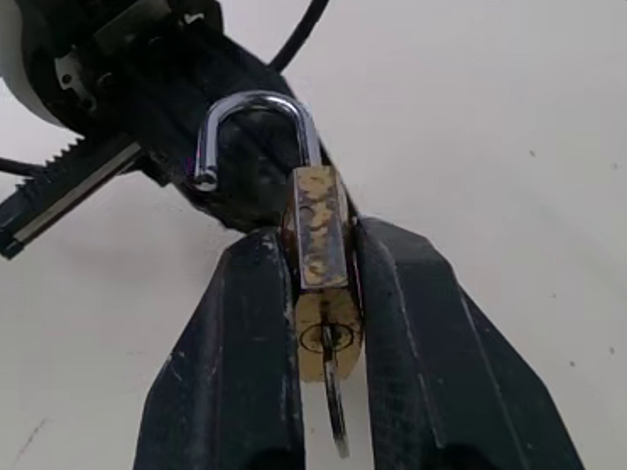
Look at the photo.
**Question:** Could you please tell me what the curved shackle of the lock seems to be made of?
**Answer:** Shiny, silvery metal

**Question:** Relative to the camera, is the brass padlock at pixel (320,271) farther off than the spot at pixel (181,119)?
**Answer:** nope

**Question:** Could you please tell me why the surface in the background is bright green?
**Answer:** The background surface is actually whitish, not bright green.

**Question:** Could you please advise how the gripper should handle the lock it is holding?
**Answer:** Please keep a firm, steady grip on its body and avoid knocking or bending the key sticking out of it.

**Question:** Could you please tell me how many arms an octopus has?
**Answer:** An octopus has eight arms.

**Question:** Please give distance of the brass padlock at pixel (320,271) from the spot at pixel (245,132).
**Answer:** approx. 5.5 centimeters

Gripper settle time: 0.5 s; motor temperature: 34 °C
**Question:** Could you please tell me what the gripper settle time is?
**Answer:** 0.5 s

